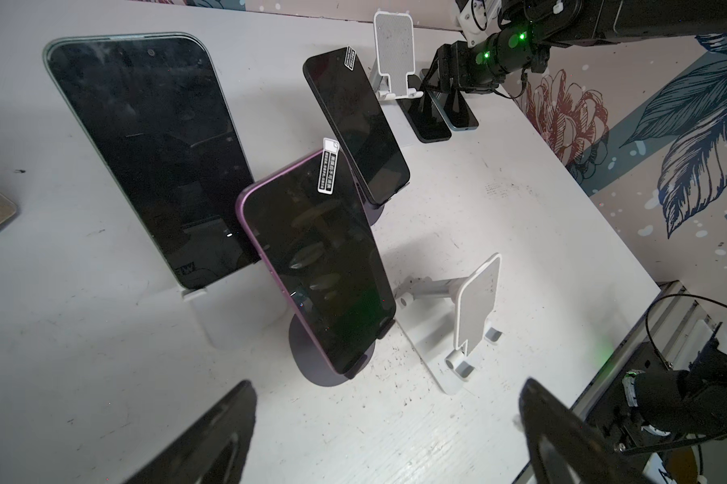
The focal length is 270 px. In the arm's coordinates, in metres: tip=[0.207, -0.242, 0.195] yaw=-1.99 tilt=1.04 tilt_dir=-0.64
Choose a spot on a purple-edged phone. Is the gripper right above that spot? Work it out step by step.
Purple-edged phone: at (319, 268)
Going straight down, the gripper lands at: (312, 404)
Gap right in the picture ≈ -0.020 m (measured parallel to the ground, though from here the point appears right of the landing spot)
Gap up in the picture ≈ 0.067 m
Picture right, in the arm's axes = (cos(yaw), sin(yaw)) = (cos(-1.99), sin(-1.99)) = (-0.407, -0.913)
Picture up, in the arm's axes = (-sin(yaw), cos(yaw)) = (0.913, -0.407)
Move = gap right × picture right + gap up × picture up = -0.020 × (-0.407, -0.913) + 0.067 × (0.913, -0.407) = (0.069, -0.009) m
Target = tip + move = (0.207, -0.242) + (0.069, -0.009) = (0.276, -0.251) m
Length of the move = √(0.069² + (-0.009)²) = 0.070 m
Lined up (within 0.02 m)? 0.070 ≥ 0.02, so no
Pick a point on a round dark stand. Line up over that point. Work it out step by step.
Round dark stand: at (306, 364)
Going straight down, the gripper lands at: (312, 404)
Gap right in the picture ≈ -0.010 m
Gap up in the picture ≈ 0.030 m
Picture right, in the arm's axes = (cos(yaw), sin(yaw)) = (cos(-1.99), sin(-1.99)) = (-0.407, -0.913)
Picture up, in the arm's axes = (-sin(yaw), cos(yaw)) = (0.913, -0.407)
Move = gap right × picture right + gap up × picture up = -0.010 × (-0.407, -0.913) + 0.030 × (0.913, -0.407) = (0.031, -0.003) m
Target = tip + move = (0.207, -0.242) + (0.031, -0.003) = (0.238, -0.245) m
Length of the move = √(0.031² + (-0.003)²) = 0.031 m
Already lined up (within 0.02 m)? 0.031 ≥ 0.02, so no
